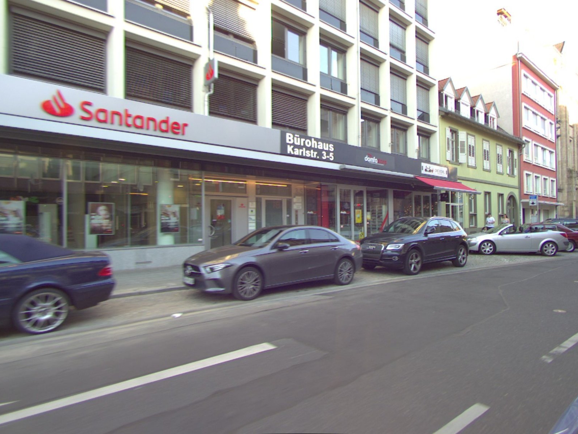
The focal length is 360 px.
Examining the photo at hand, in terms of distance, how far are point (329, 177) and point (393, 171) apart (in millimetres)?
3101

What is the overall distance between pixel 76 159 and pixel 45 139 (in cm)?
81

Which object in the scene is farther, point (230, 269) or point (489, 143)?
point (489, 143)

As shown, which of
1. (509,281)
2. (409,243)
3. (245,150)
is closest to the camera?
(509,281)

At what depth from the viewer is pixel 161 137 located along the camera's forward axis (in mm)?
11147

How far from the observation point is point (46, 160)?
9729mm

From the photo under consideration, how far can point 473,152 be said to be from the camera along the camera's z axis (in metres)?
24.9

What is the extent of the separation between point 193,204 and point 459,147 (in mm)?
19152

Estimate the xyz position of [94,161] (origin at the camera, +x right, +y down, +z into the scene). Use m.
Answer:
(-5.31, -1.47, 10.06)

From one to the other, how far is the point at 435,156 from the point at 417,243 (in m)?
13.7

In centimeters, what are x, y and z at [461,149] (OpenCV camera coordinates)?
(1165, -435, 2361)

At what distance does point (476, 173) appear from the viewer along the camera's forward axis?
25.1 metres

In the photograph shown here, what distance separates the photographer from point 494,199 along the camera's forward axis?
26.9 meters

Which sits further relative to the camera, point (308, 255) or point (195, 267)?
point (308, 255)

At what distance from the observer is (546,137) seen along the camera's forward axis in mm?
35344

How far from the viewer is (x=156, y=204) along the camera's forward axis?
11.5 meters

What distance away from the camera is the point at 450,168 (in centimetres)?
2047

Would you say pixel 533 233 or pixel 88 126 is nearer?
pixel 88 126

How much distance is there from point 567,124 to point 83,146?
49.7 meters

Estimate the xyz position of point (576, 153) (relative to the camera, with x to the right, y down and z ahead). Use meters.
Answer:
(35.61, -7.51, 42.76)

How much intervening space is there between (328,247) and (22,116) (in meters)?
7.44

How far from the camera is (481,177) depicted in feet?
83.6

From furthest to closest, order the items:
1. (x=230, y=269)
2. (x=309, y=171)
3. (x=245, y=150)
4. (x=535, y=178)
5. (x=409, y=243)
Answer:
(x=535, y=178), (x=309, y=171), (x=245, y=150), (x=409, y=243), (x=230, y=269)
